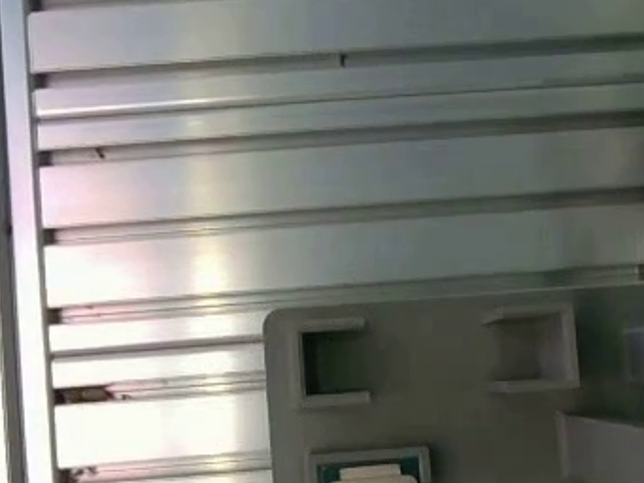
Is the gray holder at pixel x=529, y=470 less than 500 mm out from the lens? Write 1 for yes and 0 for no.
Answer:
1
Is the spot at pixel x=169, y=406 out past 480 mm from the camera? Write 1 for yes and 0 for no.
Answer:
0
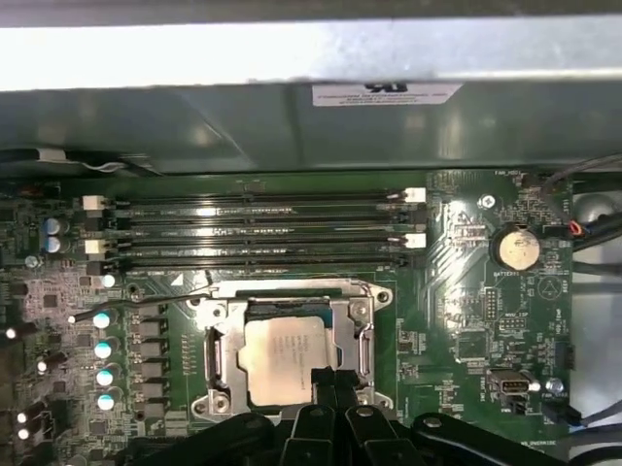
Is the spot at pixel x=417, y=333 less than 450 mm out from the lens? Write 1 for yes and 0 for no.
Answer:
1
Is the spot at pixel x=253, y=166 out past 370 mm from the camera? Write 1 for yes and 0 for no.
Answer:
0
